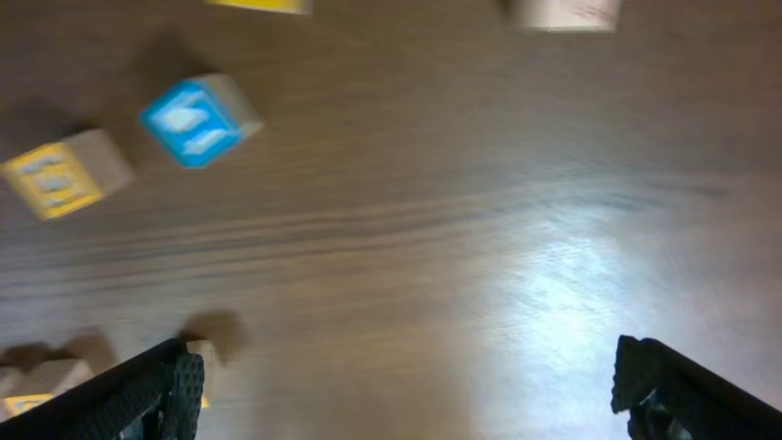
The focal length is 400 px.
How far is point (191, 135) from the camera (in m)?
0.176
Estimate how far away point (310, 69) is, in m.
0.196
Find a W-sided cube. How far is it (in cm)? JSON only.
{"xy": [202, 120], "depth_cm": 17.4}
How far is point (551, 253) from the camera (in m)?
0.244
